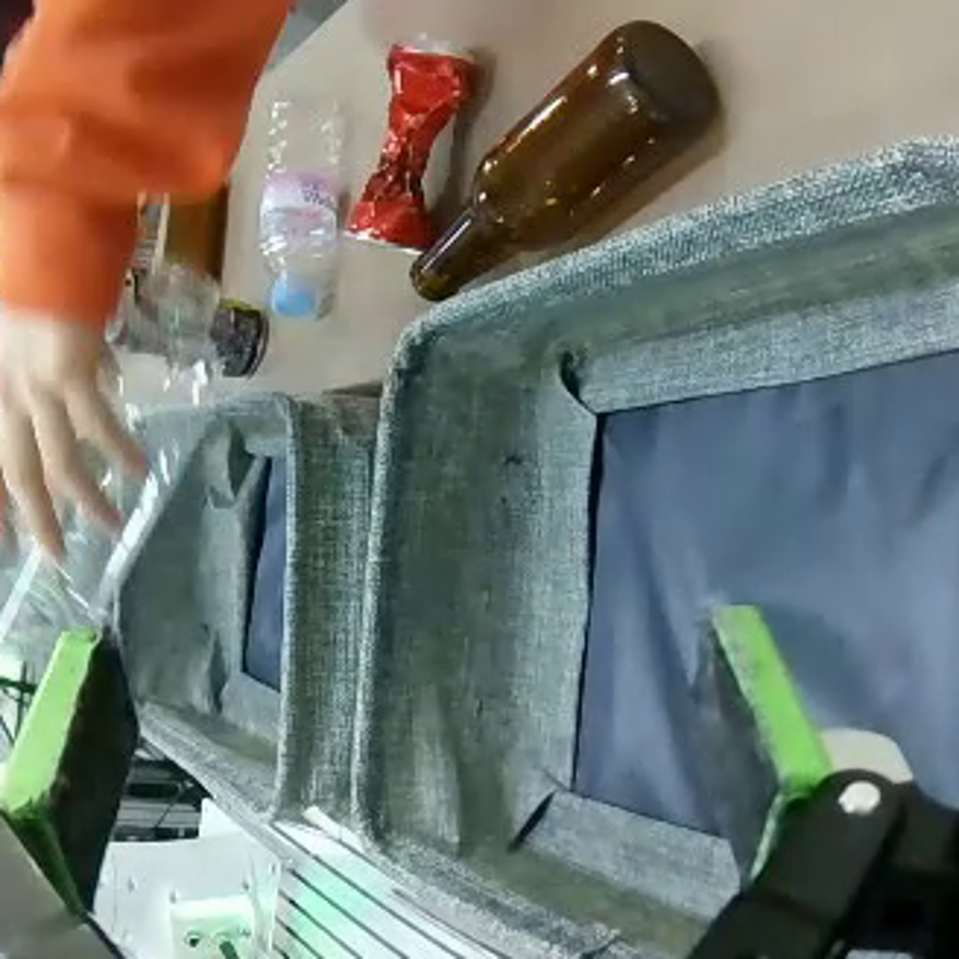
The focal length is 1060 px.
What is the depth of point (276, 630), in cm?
69.8
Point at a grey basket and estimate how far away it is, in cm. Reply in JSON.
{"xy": [922, 249], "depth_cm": 27.8}
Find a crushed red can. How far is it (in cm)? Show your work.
Pixel: (434, 80)
Edges: (392, 243), (441, 41)
Apparent span = √((441 - 392)² + (243 - 41)²) = 208 px
True span ≈ 12.0 cm
Distance = focal length · true span / apparent span = 1060 · 12.0 / 208 = 61.2 cm
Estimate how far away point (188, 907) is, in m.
0.946
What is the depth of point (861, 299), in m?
0.317
